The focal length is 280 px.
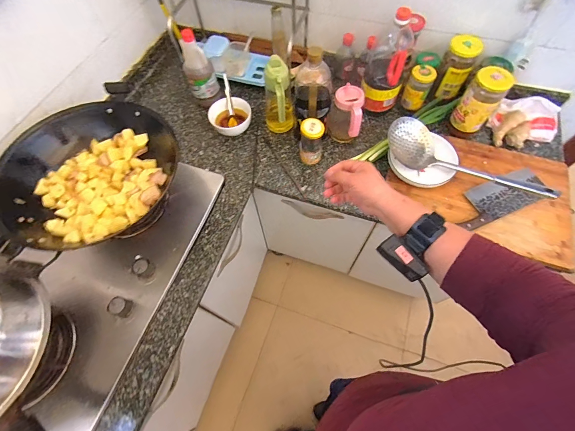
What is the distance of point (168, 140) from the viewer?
25.70 inches

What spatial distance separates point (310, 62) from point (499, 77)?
18.56 inches

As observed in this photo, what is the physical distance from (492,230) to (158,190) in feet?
2.623

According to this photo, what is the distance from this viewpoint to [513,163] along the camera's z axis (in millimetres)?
770

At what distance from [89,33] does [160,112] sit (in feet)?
0.819

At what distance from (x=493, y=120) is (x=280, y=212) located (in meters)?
0.882

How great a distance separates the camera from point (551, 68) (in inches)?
35.85

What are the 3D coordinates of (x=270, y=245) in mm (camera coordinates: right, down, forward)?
(-84, 150, 1428)

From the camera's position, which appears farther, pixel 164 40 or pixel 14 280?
pixel 164 40

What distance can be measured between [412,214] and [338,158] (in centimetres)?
43.9

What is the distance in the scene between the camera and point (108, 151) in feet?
2.308

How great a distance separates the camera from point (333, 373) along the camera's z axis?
4.108 ft

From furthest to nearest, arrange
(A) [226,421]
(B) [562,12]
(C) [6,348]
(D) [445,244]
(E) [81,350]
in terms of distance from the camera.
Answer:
(A) [226,421], (B) [562,12], (E) [81,350], (C) [6,348], (D) [445,244]

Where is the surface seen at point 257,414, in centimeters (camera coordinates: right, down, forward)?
(-13.2, 86.7, 123.8)

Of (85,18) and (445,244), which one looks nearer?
(445,244)

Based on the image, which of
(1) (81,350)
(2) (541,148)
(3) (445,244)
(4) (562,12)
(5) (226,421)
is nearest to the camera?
(3) (445,244)

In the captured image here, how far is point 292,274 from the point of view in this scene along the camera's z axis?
1433 millimetres

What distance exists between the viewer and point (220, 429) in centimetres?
119.4

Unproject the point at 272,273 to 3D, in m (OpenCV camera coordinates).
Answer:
(-0.074, 0.292, 1.434)

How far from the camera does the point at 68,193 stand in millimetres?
664

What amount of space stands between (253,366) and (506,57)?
57.81 inches

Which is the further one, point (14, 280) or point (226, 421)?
point (226, 421)

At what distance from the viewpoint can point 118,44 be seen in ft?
2.796
